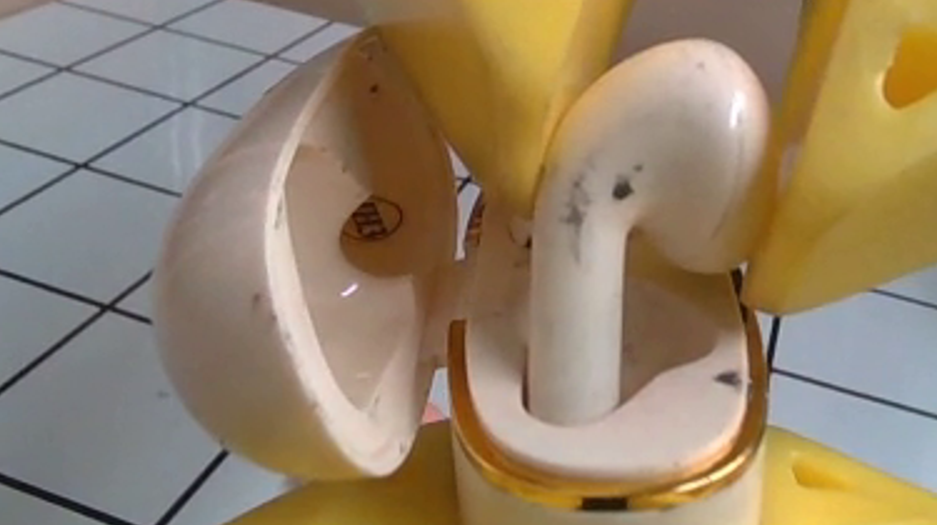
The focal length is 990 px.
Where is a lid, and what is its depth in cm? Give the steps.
Pixel: (308, 253)
Opposite edges: (268, 466), (346, 43)
Apparent size = √((346 - 268)² + (466 - 43)²) = 430 px
Physical size ≈ 3.1 cm
Distance from the camera = focal length × physical size / apparent size = 990 × 3.1 / 430 = 7.1 cm
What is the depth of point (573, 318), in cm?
6.3
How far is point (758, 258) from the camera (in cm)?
6.7
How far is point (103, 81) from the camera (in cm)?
66.9
